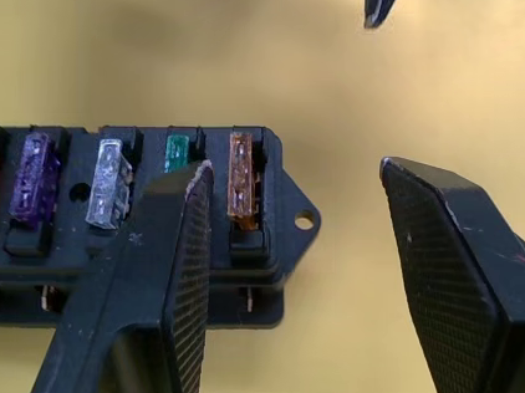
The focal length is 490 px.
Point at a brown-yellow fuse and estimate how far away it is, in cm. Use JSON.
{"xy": [243, 202], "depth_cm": 10.5}
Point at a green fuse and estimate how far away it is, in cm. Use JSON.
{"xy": [176, 151], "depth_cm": 11.4}
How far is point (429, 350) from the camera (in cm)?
7.9
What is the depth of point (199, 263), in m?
0.077
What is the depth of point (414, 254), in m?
0.085
